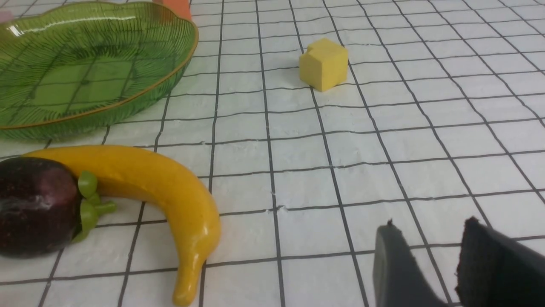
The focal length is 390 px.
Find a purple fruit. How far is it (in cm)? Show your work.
Location: (40, 196)
Endpoints: (41, 158), (41, 254)
Size in the image = 254 - 158 = 96 px
Physical size: about 6.0 cm
Distance = focal length * physical size / size in the image = 390 * 6.0 / 96 = 24.4 cm
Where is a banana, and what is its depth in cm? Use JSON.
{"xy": [139, 175], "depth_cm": 26.3}
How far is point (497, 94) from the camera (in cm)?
37.4
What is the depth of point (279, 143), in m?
0.333
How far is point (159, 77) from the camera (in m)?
0.416
